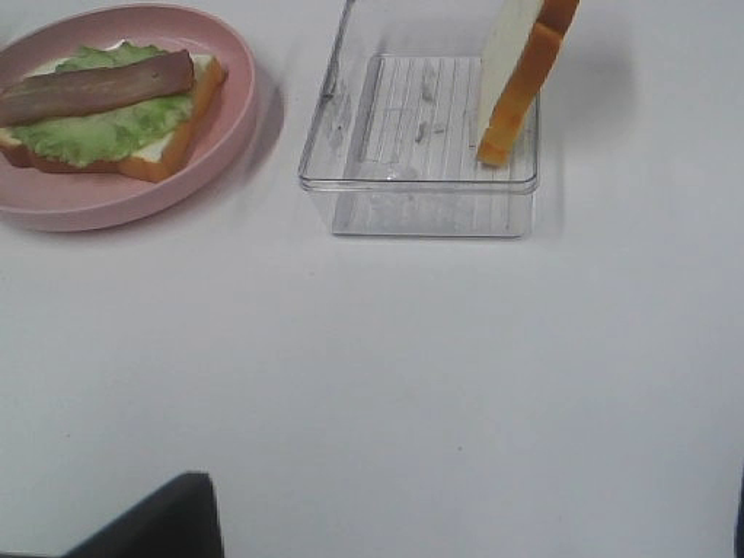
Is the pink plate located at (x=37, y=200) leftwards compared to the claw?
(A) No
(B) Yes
(B) Yes
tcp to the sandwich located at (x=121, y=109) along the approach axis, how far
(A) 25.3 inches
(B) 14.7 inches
(B) 14.7 inches
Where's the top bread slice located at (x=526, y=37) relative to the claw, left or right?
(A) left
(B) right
(B) right
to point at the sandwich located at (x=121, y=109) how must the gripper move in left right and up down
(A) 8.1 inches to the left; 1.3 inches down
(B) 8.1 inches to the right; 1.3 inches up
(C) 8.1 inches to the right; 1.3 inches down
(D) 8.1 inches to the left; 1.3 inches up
(D) 8.1 inches to the left; 1.3 inches up
